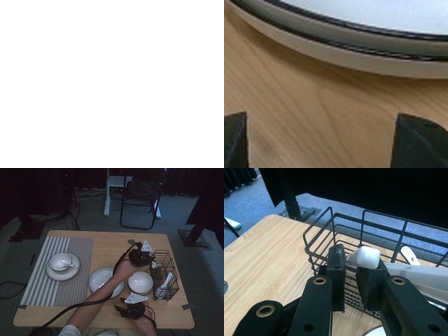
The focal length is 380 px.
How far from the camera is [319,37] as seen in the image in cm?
11.1

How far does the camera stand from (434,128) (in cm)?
8.9

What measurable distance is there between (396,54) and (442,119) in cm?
3.9

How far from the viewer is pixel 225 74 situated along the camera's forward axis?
143mm

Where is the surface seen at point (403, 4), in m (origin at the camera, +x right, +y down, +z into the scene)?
(0.025, -0.030, 0.157)

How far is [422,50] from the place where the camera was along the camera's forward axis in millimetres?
104

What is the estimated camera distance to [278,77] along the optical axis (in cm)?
14.3

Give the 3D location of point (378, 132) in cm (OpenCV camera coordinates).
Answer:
(1.4, 1.6, 12.9)

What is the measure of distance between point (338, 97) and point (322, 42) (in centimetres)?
3.3

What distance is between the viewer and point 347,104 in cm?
13.6

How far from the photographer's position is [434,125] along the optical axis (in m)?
0.09

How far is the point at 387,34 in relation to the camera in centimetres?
10.1

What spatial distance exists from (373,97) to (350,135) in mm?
19

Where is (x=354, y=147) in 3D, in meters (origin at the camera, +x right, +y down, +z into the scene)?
(0.006, 0.021, 0.125)

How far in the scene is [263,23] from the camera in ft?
0.39
